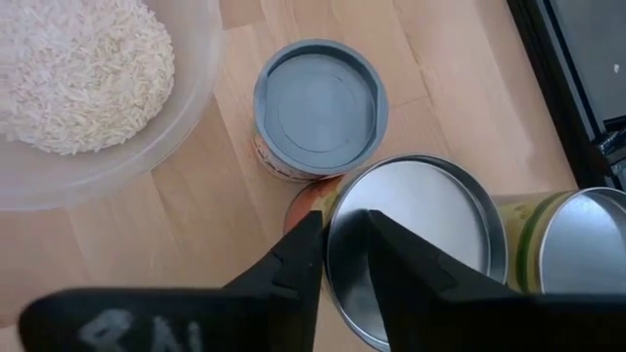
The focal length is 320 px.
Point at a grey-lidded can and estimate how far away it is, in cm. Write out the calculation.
Location: (320, 108)
Endpoints: (318, 39), (322, 178)
Span in the image = √((322 − 318)² + (178 − 39)²) = 139 px
Actual span ≈ 6.2 cm
Depth = focal length × actual span ÷ span in the image = 320 × 6.2 ÷ 139 = 14.3 cm
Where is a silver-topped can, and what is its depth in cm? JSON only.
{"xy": [430, 203], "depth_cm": 12.2}
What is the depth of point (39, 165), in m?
0.14
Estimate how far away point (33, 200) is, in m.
0.13
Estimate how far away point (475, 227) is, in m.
0.13
